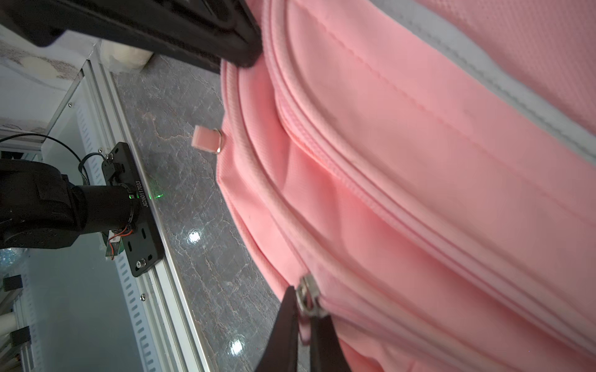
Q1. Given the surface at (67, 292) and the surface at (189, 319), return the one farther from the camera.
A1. the surface at (67, 292)

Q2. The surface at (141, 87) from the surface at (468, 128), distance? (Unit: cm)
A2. 44.1 cm

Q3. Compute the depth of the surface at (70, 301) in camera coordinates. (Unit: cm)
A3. 42.4 cm

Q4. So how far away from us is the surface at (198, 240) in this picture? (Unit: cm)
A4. 28.5 cm

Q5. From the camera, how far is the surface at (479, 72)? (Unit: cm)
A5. 6.9 cm

